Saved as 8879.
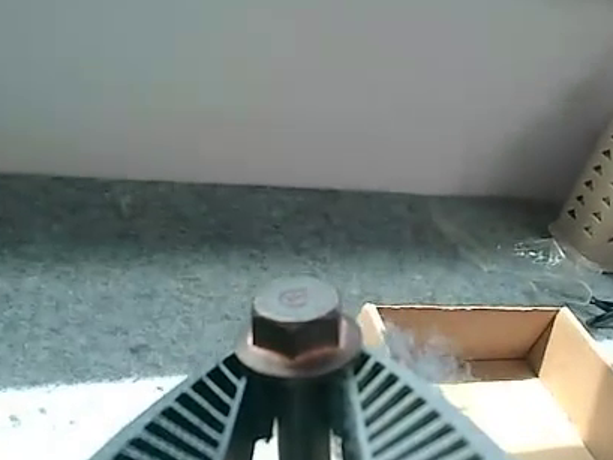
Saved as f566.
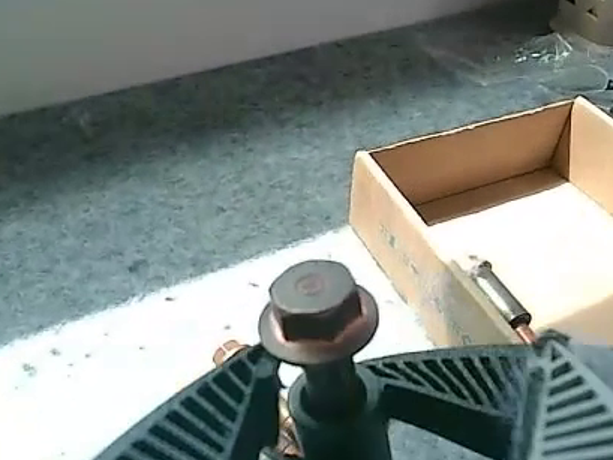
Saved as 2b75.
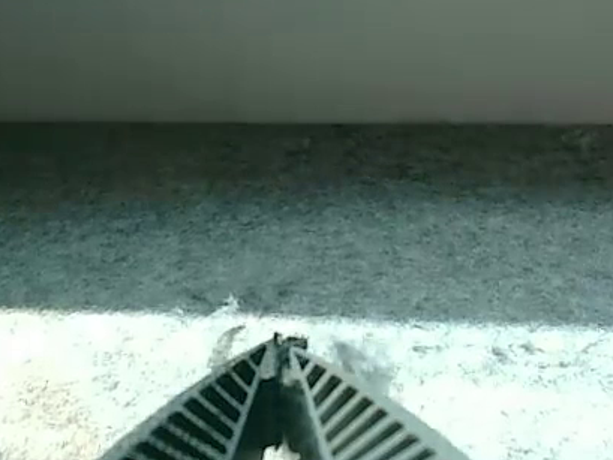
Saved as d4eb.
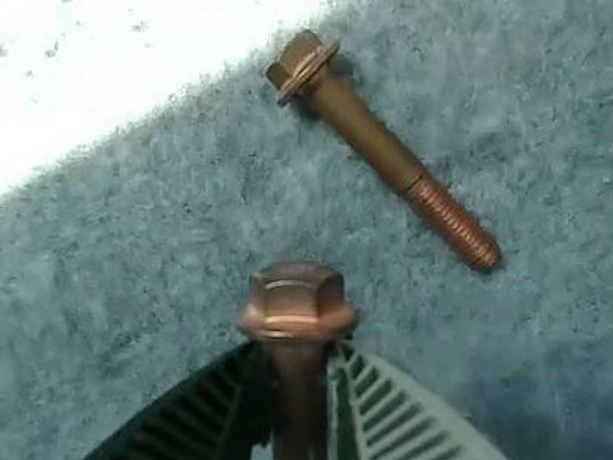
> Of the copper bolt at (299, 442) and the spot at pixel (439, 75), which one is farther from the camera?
the spot at pixel (439, 75)
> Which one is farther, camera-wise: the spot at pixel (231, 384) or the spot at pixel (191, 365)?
the spot at pixel (191, 365)
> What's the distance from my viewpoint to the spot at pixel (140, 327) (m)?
approx. 0.187 m
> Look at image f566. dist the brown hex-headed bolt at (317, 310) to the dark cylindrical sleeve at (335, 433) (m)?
approx. 0.029 m
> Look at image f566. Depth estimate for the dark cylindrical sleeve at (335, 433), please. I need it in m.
approx. 0.122 m
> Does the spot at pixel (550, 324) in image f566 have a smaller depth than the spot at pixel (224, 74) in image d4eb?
no
